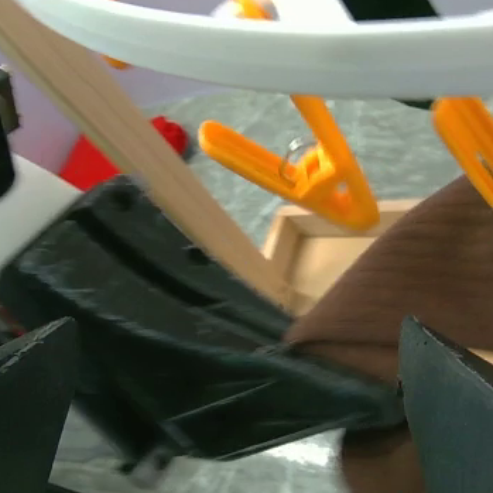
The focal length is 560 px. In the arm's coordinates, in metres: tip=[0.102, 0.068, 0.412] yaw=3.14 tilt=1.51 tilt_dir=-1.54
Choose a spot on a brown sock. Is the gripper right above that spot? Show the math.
Brown sock: pixel (442, 280)
Where the gripper would land: (282, 369)
Error right in the picture ~ 0.051 m
Error up in the picture ~ 0.019 m
Picture right, in the arm's axes = (cos(yaw), sin(yaw)) = (cos(3.14), sin(3.14)) = (-1.000, 0.002)
Picture up, in the arm's axes = (-sin(yaw), cos(yaw)) = (-0.002, -1.000)
Move = error right * picture right + error up * picture up = 0.051 * (-1.000, 0.002) + 0.019 * (-0.002, -1.000) = (-0.051, -0.019) m
Goal = tip + move = (0.102, 0.068) + (-0.051, -0.019) = (0.051, 0.049) m
Distance to move = sqrt((-0.051)**2 + (-0.019)**2) = 0.054 m
Lined up (within 0.02 m)? 0.054 >= 0.02, so no
